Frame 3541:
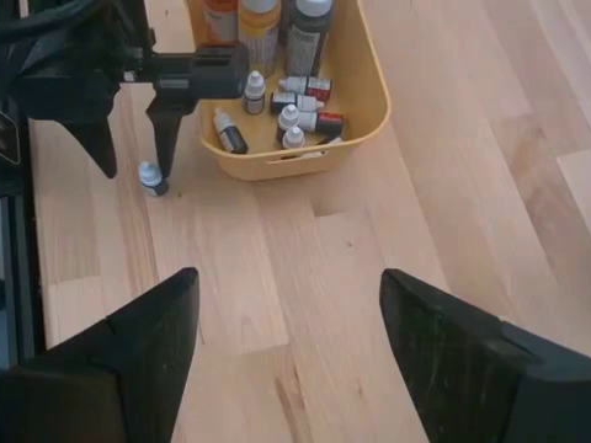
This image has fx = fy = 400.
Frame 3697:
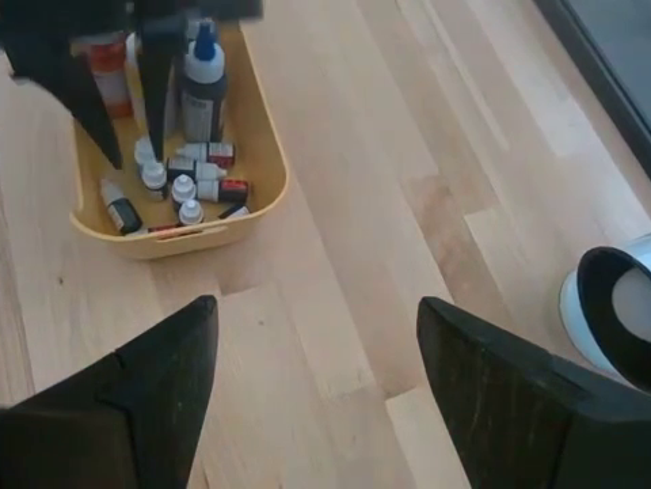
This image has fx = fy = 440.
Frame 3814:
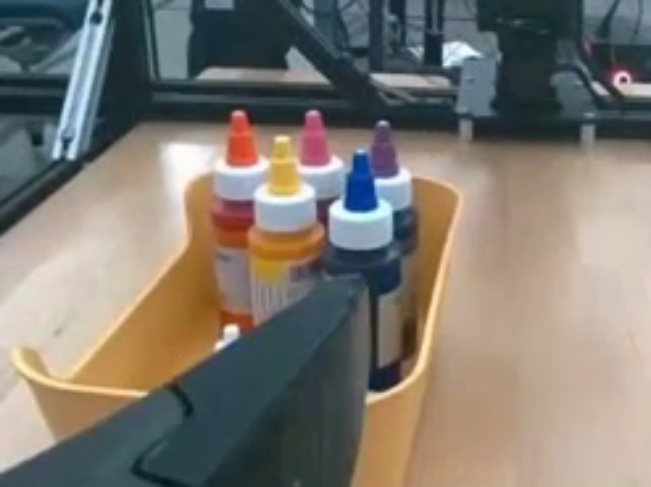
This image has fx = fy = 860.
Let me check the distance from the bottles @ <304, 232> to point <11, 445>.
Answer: A straight line from the bottles @ <304, 232> to point <11, 445> would be 15.5 centimetres long.
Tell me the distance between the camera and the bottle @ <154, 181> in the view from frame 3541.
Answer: The range from the camera to the bottle @ <154, 181> in the view from frame 3541 is 31.7 centimetres.
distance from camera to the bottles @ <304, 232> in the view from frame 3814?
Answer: The picture puts the bottles @ <304, 232> in the view from frame 3814 at a depth of 38.9 centimetres.
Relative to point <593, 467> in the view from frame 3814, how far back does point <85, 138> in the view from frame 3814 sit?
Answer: Subtracting the depth of point <593, 467> in the view from frame 3814 from that of point <85, 138> in the view from frame 3814 gives 37.8 centimetres.
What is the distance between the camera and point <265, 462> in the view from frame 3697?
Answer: The camera's distance to point <265, 462> in the view from frame 3697 comes out to 30.9 centimetres.
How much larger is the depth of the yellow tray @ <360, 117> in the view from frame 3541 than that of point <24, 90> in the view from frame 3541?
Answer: The depth of the yellow tray @ <360, 117> in the view from frame 3541 exceeds that of point <24, 90> in the view from frame 3541 by 11.8 centimetres.
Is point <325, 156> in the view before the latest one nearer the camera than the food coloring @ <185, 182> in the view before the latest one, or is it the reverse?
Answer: Out of point <325, 156> in the view before the latest one and the food coloring @ <185, 182> in the view before the latest one, closest to the camera is the food coloring @ <185, 182> in the view before the latest one.
